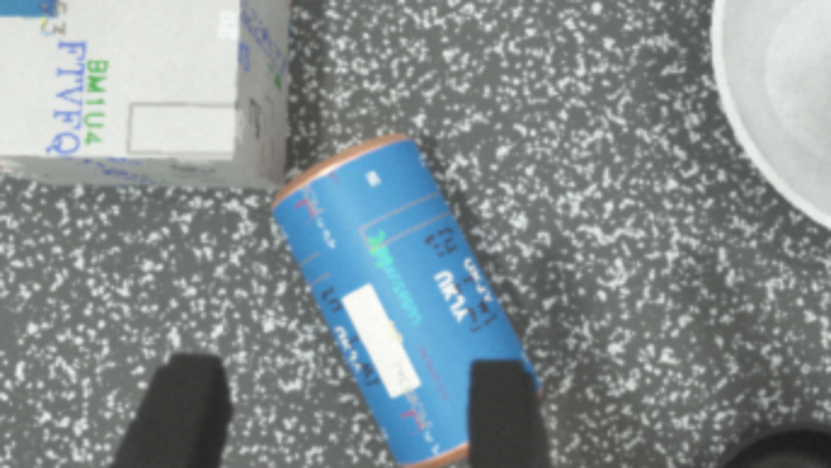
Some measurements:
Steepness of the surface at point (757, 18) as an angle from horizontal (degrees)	46
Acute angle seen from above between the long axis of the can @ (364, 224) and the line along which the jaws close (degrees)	62
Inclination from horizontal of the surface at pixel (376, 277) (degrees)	9
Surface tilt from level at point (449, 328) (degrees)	18
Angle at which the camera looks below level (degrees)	87
